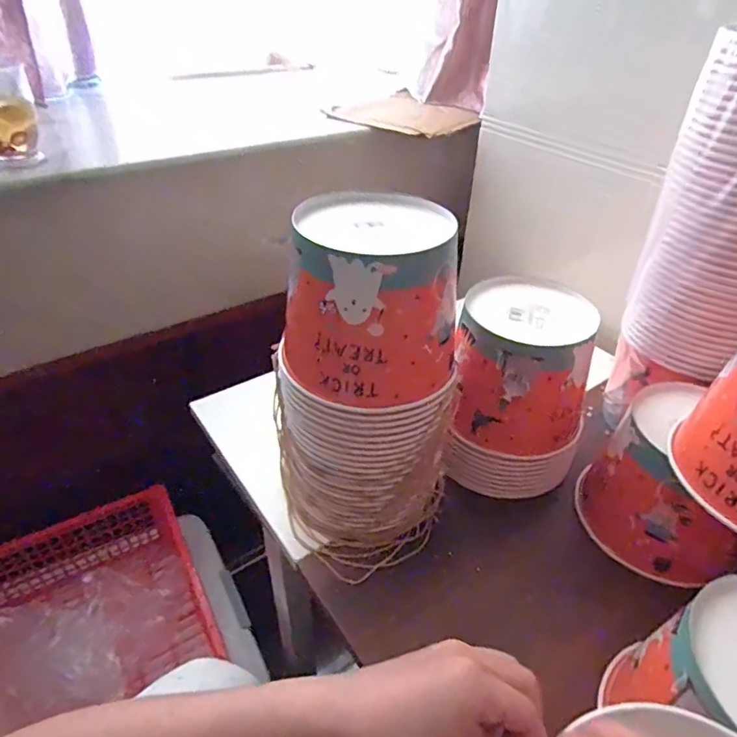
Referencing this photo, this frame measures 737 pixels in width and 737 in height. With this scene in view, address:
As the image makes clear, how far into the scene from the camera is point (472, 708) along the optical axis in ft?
0.849

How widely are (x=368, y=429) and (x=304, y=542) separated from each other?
16.0 cm

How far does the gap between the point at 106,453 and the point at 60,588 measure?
27.0 cm

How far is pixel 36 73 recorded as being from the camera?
1232 millimetres

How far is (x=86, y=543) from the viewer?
90.4 centimetres

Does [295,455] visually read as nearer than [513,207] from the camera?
Yes

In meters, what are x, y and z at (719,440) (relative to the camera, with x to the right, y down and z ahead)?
(0.271, 0.056, 0.402)

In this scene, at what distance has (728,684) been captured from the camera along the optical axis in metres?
0.317

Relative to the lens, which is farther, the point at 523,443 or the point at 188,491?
the point at 188,491

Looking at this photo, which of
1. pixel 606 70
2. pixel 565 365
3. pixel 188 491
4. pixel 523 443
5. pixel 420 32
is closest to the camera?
pixel 565 365

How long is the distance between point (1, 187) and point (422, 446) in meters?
0.633

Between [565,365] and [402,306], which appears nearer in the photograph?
[402,306]

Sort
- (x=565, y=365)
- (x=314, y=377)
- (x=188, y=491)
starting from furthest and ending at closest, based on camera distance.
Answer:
1. (x=188, y=491)
2. (x=565, y=365)
3. (x=314, y=377)

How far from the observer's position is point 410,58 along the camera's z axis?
2237 mm

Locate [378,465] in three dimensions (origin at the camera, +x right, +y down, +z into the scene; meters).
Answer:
(0.009, 0.091, 0.489)

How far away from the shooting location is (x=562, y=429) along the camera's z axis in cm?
53.4

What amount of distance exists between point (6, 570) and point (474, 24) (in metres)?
1.338

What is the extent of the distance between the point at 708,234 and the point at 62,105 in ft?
4.809

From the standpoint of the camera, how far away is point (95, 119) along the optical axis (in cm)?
143.6

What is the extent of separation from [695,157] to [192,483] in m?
0.906

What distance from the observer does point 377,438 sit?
0.469 meters

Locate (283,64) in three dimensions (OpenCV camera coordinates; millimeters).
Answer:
(-275, -988, 1687)

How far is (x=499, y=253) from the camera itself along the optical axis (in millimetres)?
1042
